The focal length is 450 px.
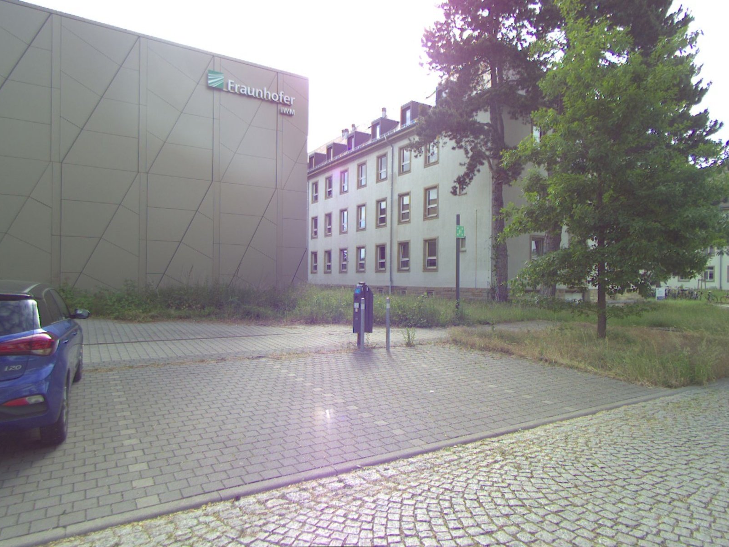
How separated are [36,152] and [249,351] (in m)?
12.0

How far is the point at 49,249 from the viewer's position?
14822 mm

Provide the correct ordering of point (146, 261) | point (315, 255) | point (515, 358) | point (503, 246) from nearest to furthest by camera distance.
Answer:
point (515, 358), point (146, 261), point (503, 246), point (315, 255)

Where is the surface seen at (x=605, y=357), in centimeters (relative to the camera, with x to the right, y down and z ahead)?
(443, 150, 850)

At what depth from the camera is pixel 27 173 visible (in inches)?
571

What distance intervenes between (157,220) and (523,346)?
13752 millimetres

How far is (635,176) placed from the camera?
36.2 ft

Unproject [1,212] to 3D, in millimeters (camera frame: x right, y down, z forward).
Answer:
(-11891, -1927, 14099)

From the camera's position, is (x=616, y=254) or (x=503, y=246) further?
(x=503, y=246)

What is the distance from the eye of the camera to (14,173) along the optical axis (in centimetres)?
1429

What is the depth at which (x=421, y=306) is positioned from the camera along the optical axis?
47.6ft

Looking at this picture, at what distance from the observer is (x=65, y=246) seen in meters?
15.1

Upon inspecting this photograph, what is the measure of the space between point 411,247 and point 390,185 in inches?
208

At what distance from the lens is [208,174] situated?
58.3 ft

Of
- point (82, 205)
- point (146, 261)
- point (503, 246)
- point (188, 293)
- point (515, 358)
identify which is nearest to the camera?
point (515, 358)

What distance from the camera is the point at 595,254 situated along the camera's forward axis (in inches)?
385

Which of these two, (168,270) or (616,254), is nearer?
(616,254)

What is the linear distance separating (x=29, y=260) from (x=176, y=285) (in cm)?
491

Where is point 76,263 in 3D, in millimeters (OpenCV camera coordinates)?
(-10120, -328, 15267)

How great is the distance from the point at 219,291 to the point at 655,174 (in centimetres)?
1264

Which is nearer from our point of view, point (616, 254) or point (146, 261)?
point (616, 254)

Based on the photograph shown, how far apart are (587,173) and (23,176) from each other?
17.3m

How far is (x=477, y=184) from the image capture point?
2734cm
